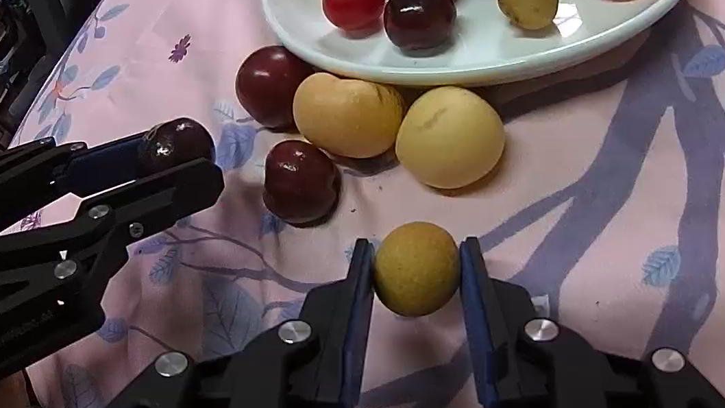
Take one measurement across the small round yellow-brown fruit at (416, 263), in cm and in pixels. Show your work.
Real size: about 2.7 cm
Opposite edges: (416, 221), (416, 317)
Size in the image = 317 - 221 = 96 px
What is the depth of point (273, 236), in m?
0.170
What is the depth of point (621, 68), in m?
0.171
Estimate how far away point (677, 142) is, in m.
0.144
